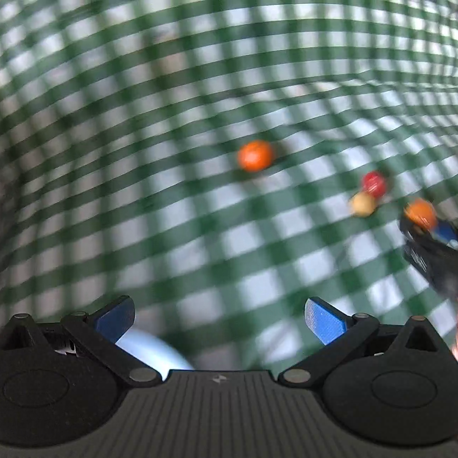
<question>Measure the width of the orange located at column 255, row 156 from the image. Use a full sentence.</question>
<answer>The true width of the orange located at column 255, row 156 is 4.4 cm.</answer>
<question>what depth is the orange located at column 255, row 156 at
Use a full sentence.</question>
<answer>From the lens, the orange located at column 255, row 156 is about 29.6 cm away.</answer>
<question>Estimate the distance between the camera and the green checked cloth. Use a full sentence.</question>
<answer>In this image, the depth of the green checked cloth is roughly 37.4 cm.</answer>
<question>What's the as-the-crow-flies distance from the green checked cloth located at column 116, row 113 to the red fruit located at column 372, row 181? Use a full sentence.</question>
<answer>The green checked cloth located at column 116, row 113 and the red fruit located at column 372, row 181 are 39.1 cm apart.</answer>
